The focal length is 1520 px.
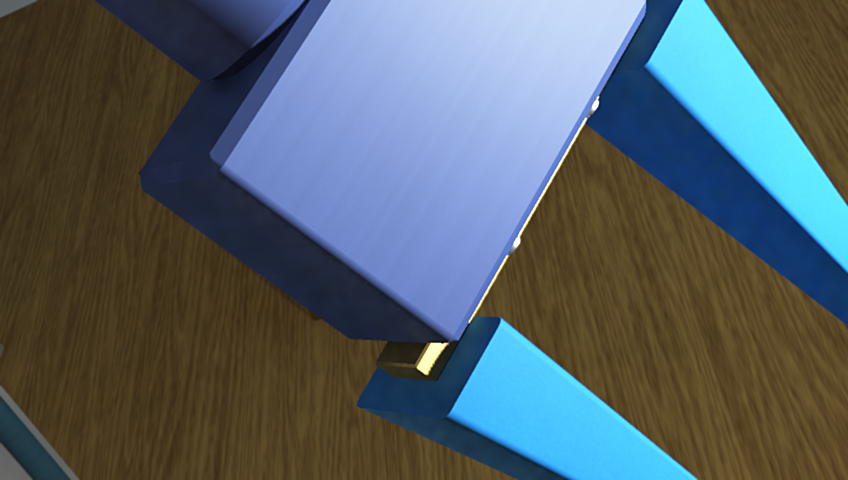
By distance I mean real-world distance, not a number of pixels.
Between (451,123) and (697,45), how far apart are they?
0.212 ft

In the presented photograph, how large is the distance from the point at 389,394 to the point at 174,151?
2.68 inches

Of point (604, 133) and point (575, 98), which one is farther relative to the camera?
point (604, 133)

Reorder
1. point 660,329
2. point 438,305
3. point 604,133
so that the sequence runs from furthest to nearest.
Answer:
1. point 660,329
2. point 604,133
3. point 438,305

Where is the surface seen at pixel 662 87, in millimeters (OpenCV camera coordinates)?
(50, -32, 317)

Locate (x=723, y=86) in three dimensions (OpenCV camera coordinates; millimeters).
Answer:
(64, -33, 325)

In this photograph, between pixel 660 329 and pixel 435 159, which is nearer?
pixel 435 159

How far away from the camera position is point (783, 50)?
2.773 meters

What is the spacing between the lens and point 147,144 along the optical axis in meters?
3.585

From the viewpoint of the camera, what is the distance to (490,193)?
0.292 metres

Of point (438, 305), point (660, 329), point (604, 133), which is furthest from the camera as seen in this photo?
point (660, 329)

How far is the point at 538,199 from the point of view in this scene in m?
0.299

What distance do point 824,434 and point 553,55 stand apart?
1.854 m

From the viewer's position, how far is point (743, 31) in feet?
9.433

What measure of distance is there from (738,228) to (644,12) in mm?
69

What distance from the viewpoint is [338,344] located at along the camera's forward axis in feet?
8.769

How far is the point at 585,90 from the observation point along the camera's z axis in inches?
11.91

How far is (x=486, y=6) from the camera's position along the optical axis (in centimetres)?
29.3

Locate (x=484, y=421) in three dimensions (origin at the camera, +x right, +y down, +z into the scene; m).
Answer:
(0.012, 0.035, 0.293)

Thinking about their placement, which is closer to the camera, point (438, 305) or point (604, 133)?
point (438, 305)

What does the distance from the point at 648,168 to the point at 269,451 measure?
222.8 centimetres

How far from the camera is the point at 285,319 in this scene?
110.23 inches
